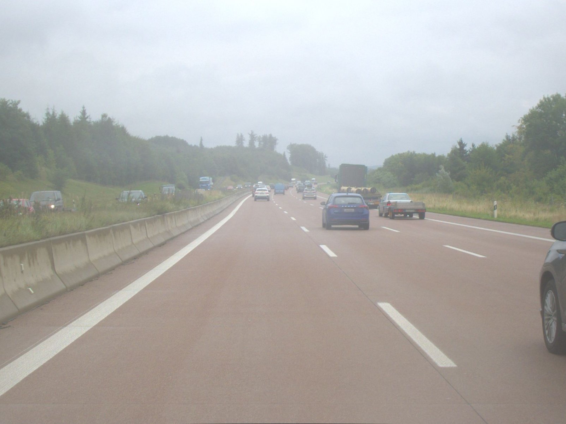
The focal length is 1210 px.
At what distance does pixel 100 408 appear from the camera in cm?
857

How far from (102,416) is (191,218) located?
122 feet

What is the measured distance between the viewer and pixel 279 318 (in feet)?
48.1

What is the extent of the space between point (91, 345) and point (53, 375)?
206cm

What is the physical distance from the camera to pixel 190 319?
47.6 ft

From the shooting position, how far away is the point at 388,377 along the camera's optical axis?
997 cm

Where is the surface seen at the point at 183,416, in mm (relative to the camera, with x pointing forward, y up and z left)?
(8345, -1396, 683)

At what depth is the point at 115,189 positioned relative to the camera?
134 ft

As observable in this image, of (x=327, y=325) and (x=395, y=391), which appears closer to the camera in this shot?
(x=395, y=391)

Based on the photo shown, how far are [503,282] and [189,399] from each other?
1252cm

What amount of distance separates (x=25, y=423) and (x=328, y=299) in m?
9.51

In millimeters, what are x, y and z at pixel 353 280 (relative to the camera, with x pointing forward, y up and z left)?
(20972, -1172, -1227)

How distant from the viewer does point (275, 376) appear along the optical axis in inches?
397

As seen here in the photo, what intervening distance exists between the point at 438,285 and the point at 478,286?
0.69 metres

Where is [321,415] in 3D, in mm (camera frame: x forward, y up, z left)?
(8378, -1396, -266)

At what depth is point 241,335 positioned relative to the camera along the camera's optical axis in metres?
12.9

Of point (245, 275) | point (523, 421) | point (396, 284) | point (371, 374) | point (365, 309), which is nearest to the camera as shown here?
point (523, 421)

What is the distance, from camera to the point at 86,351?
1169 cm

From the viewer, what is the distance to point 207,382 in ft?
32.2

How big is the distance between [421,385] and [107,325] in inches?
204

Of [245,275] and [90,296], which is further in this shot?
[245,275]

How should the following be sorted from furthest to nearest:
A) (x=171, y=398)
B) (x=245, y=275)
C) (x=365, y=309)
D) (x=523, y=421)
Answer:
(x=245, y=275), (x=365, y=309), (x=171, y=398), (x=523, y=421)
